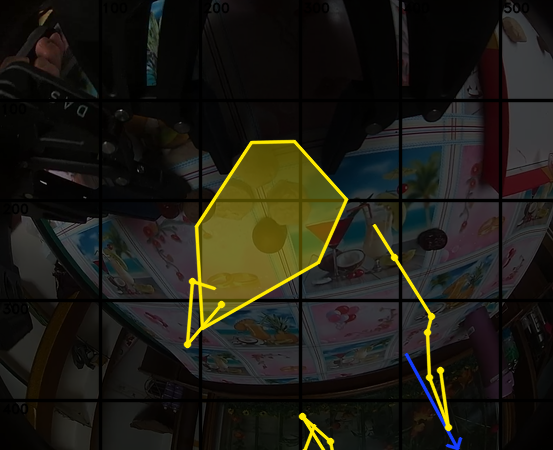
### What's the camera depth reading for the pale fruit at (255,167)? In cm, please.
Roughly 11.5 cm from the viewpoint.

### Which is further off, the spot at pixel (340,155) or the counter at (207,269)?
The counter at (207,269), I'd say.

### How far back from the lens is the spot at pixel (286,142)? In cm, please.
The spot at pixel (286,142) sits about 11.9 cm away.

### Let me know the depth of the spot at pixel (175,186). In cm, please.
Its depth is about 12.2 cm.

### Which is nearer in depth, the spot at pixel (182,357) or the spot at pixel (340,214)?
That's the spot at pixel (340,214).

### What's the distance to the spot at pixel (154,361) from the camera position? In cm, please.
106.4 cm.

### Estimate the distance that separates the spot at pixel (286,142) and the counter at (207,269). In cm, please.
Roughly 13.5 cm in a straight line.

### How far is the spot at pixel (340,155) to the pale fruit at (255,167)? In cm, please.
It's about 4.7 cm.

